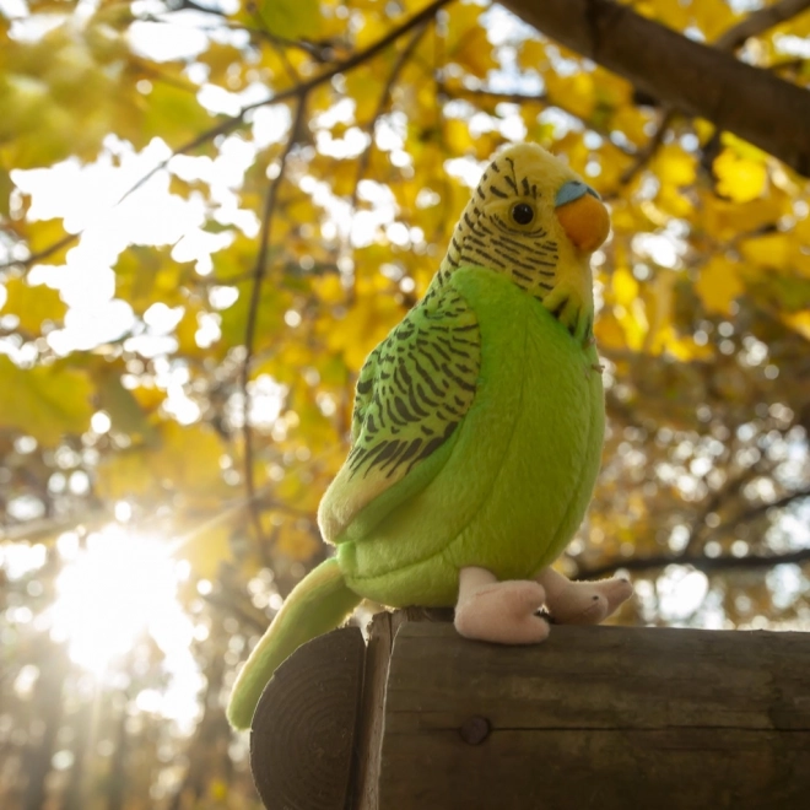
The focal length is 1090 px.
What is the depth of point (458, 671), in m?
0.30
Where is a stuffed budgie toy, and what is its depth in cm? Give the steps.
Pixel: (474, 433)
Edge pixels: (248, 723), (572, 173)
Size in the image = √((572 − 248)² + (723 − 173)²) = 638 px
Real size ≈ 19.5 cm
Depth = focal length × real size / size in the image = 1090 × 19.5 / 638 = 33.3 cm
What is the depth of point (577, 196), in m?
0.35
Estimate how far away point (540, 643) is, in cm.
30.7
